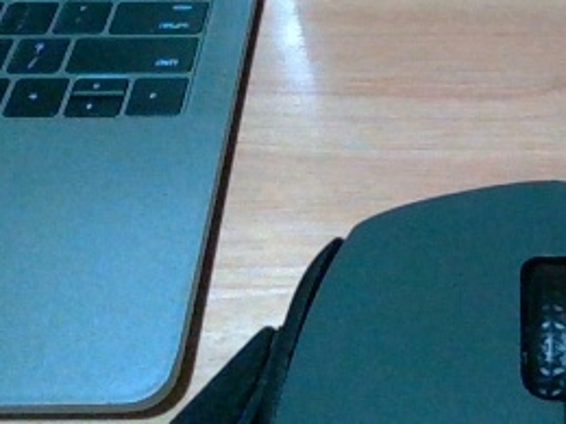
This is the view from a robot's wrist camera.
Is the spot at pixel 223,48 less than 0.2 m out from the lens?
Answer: No
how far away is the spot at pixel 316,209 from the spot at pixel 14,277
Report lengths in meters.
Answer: Approximately 0.082 m
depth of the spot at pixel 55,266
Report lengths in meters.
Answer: Approximately 0.246 m
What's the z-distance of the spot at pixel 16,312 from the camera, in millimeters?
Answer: Approximately 240 mm
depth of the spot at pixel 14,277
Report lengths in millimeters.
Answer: Approximately 246 mm
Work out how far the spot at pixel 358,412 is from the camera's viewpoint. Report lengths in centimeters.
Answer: Approximately 8.1 cm
